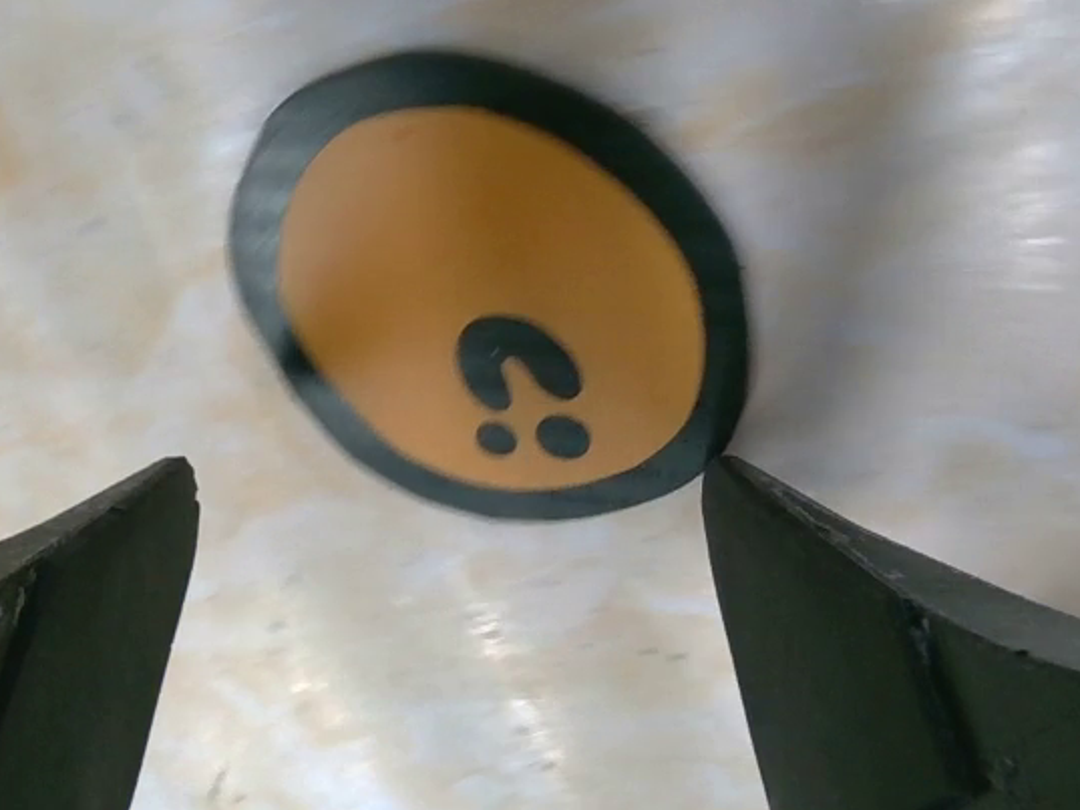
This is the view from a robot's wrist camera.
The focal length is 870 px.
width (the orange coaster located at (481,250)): 0.091 m
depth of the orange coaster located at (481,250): 0.142 m
